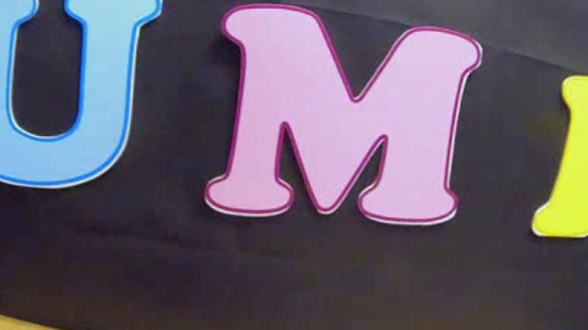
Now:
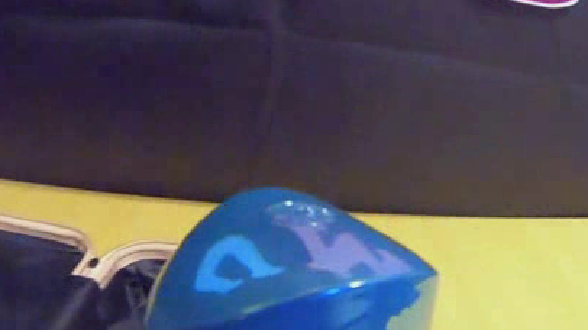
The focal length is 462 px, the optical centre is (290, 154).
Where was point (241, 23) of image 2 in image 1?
[209, 244]
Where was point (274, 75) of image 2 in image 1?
[231, 277]
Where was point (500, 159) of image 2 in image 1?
[399, 325]
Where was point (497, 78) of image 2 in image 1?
[390, 271]
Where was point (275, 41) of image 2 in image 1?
[232, 255]
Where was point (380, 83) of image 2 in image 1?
[304, 280]
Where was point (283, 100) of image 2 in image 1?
[237, 292]
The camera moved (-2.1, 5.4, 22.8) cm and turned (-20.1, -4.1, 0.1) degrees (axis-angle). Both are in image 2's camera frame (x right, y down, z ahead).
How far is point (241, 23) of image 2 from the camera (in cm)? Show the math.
Match in image 1: (209, 244)
Lens distortion: too large to triangulate
Depth by eye ≈ 40.6 cm
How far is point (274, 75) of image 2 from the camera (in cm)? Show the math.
Match in image 1: (231, 277)
Lens distortion: too large to triangulate
Depth by eye ≈ 43.9 cm
